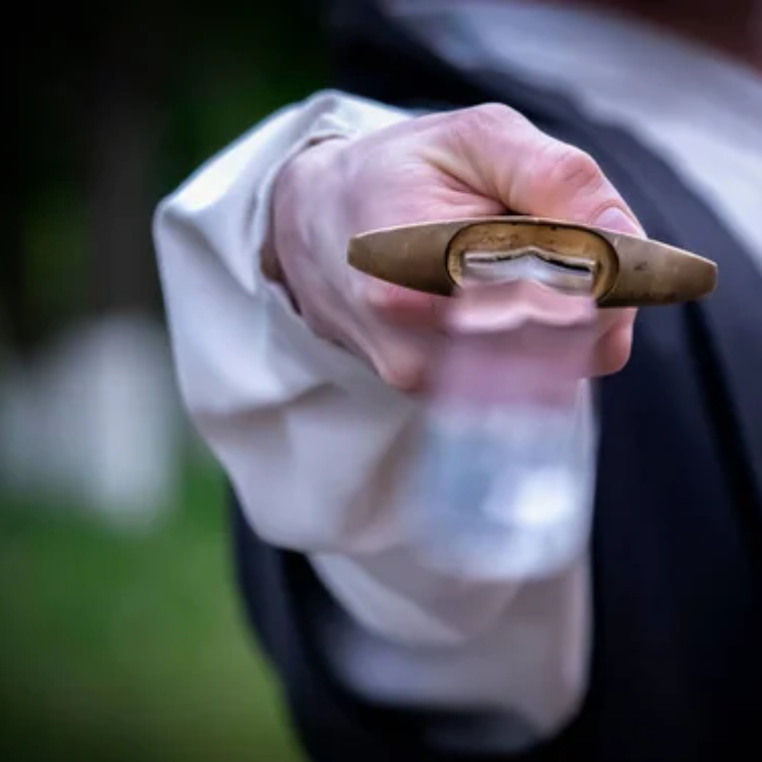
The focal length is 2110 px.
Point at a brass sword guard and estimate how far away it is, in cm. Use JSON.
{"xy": [543, 240], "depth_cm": 55.6}
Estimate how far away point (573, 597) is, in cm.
81.3
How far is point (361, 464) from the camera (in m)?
0.721
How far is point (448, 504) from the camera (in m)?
0.576
